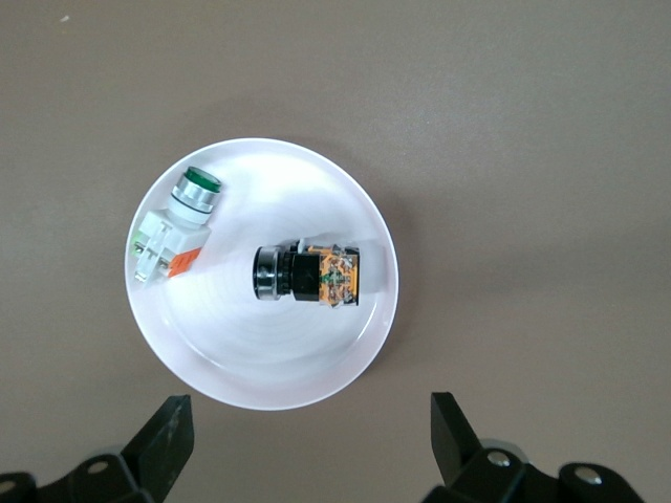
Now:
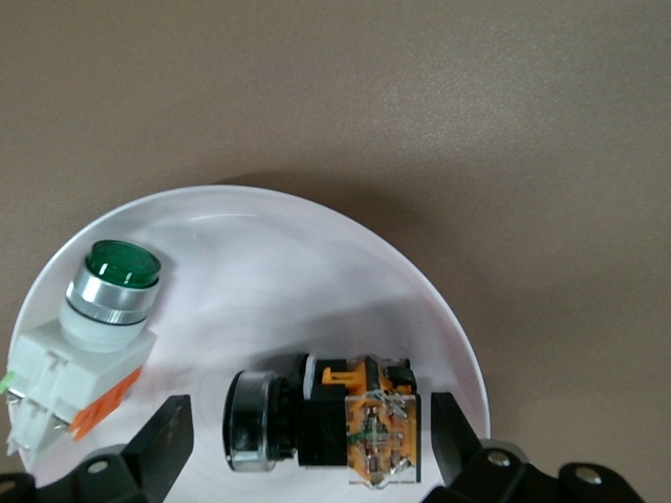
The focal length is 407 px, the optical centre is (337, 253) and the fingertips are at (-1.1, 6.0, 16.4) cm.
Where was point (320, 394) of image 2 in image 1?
[306, 253]
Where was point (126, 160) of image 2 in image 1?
[203, 125]
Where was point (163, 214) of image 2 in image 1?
[224, 155]
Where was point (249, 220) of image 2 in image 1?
[273, 162]
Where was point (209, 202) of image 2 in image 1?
[252, 149]
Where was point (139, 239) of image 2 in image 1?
[209, 169]
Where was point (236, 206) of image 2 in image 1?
[266, 153]
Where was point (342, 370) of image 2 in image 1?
[320, 248]
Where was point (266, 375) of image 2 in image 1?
[276, 249]
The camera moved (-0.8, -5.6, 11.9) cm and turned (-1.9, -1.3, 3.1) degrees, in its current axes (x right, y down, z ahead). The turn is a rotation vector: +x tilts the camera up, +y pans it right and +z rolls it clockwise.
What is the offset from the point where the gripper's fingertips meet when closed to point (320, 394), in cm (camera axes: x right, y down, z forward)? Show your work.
Match in image 1: (306, 253)
Lens distortion: small
Corrected for the turn = (306, 253) rotated by (1.9, 1.3, -3.1) degrees = (315, 241)
Parallax in y = 241 - 394 = -153 px
Pixels from centre = 241 - 253 = -12 px
Depth = (focal length * move down - pixels from centre * move ahead) / parallax = (407 * (-5.6) - (-12) * 11.9) / (-153) = (-2279.2 - (-142.8)) / (-153) = -2136.4 / (-153) = 14.0 cm
Right of the camera = (x - centre x) * depth / focal length = (320 - 337) * 14.0 / 407 = -0.6 cm
Down from the camera = (y - centre y) * depth / focal length = (394 - 253) * 14.0 / 407 = 4.9 cm
Offset = (right, down, depth) - fingertips = (-0.6, 4.9, 14.0) - (-1.1, 6.0, 16.4) = (0.5, -1.1, -2.4) cm
Between the fingers? maybe
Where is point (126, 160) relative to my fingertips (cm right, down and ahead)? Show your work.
Match in image 1: (203, 125)
Lens distortion: small
Corrected for the turn = (203, 125) rotated by (1.9, 1.3, -3.1) degrees = (205, 118)
Parallax in x = 205 - 126 = 79 px
Pixels from centre = 205 - 337 = -132 px
Depth = (focal length * move right - pixels from centre * move ahead) / parallax = (407 * (-0.8) - (-132) * 11.9) / 79 = (-325.6 - (-1570.8)) / 79 = 1245.2 / 79 = 15.8 cm
Right of the camera = (x - centre x) * depth / focal length = (126 - 337) * 15.8 / 407 = -8.2 cm
Down from the camera = (y - centre y) * depth / focal length = (160 - 253) * 15.8 / 407 = -3.6 cm
Offset = (right, down, depth) - fingertips = (-8.2, -3.6, 15.8) - (-1.1, 6.0, 16.4) = (-7.1, -9.6, -0.6) cm
Between the fingers? no
